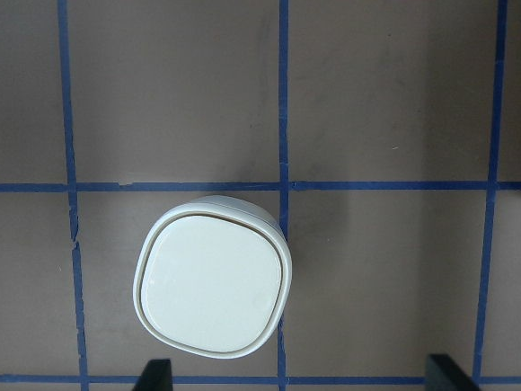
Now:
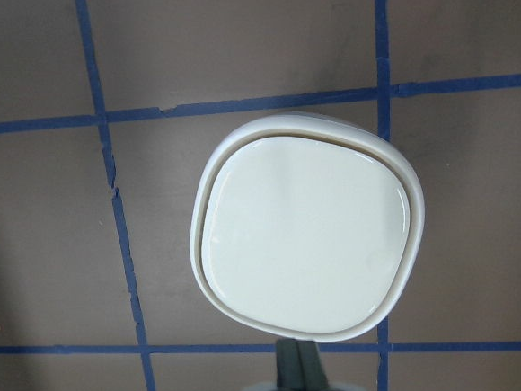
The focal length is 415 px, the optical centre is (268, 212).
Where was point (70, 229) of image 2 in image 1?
[33, 273]
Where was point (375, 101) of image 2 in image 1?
[278, 191]
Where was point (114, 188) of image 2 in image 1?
[75, 241]
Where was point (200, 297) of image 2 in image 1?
[137, 335]
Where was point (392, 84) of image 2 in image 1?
[289, 181]
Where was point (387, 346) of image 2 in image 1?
[285, 379]
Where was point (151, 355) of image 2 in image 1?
[90, 384]
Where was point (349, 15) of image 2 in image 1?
[262, 133]
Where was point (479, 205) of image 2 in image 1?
[350, 270]
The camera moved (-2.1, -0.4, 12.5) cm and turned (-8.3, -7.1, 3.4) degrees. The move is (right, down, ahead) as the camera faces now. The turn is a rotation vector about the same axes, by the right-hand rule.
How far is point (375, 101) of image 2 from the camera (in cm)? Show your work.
Same point in image 1: (278, 191)
Lens distortion: small
With the camera's turn undone = (278, 191) rotated by (8.3, 7.1, -3.4) degrees = (327, 127)
Shift in x = 327 - 375 = -48 px
Pixels from centre = 327 - 268 = 59 px
Depth = (focal length * move right - pixels from centre * move ahead) / shift = (415 * (-2.1) - 59 * 12.5) / (-48) = (-871.5 - 737.5) / (-48) = -1609 / (-48) = 33.5 cm
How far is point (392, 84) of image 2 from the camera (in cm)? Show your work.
Same point in image 1: (289, 181)
Lens distortion: small
With the camera's turn undone = (289, 181) rotated by (8.3, 7.1, -3.4) degrees = (338, 116)
Shift in x = 338 - 392 = -54 px
Pixels from centre = 338 - 268 = 70 px
Depth = (focal length * move right - pixels from centre * move ahead) / shift = (415 * (-2.1) - 70 * 12.5) / (-54) = (-871.5 - 875) / (-54) = -1746.5 / (-54) = 32.3 cm
